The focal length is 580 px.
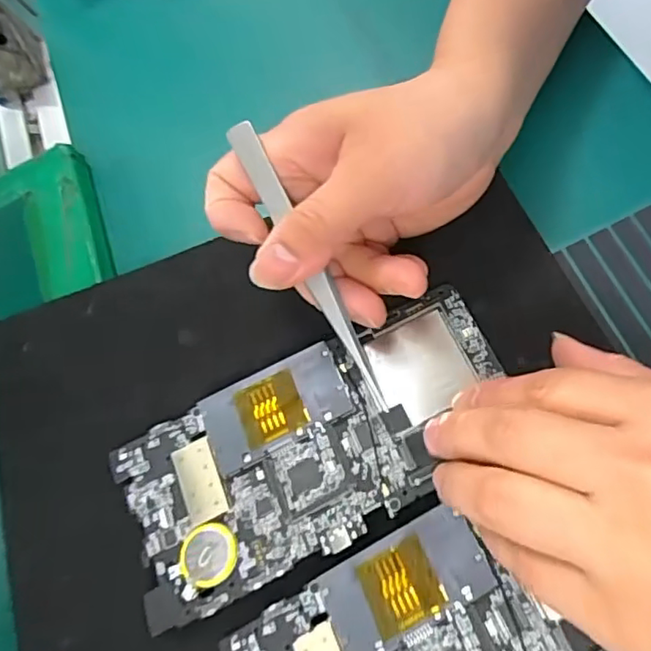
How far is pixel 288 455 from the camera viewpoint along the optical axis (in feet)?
0.806

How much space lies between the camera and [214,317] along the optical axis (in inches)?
11.16

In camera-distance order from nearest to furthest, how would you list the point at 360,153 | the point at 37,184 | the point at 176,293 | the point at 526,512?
the point at 526,512, the point at 360,153, the point at 176,293, the point at 37,184

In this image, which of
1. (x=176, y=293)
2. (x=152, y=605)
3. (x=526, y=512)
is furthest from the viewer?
(x=176, y=293)

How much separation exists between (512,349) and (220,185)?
0.454ft

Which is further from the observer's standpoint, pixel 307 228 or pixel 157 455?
pixel 157 455

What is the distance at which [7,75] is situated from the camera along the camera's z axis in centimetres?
37.1

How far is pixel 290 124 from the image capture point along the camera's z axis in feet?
0.720

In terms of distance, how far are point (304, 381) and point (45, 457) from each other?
0.108 meters

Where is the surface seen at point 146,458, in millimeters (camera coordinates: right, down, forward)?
(-69, 50, 257)

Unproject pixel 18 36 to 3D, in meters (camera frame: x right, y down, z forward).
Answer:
(-0.190, -0.184, 0.372)

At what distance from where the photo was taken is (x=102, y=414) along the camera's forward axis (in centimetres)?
27.1

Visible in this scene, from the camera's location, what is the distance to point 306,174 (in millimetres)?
223

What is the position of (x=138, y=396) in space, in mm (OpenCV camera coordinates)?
(-78, 27, 274)

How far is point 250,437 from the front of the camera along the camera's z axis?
9.75 inches

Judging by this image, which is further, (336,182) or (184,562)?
(184,562)

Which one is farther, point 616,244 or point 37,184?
point 37,184

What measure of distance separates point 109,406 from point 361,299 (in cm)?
12.1

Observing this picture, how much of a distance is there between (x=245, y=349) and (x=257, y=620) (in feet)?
0.345

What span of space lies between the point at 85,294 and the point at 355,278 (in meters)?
0.139

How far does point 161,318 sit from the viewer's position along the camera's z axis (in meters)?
0.286

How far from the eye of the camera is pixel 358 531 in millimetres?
232

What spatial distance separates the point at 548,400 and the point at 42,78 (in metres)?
0.365
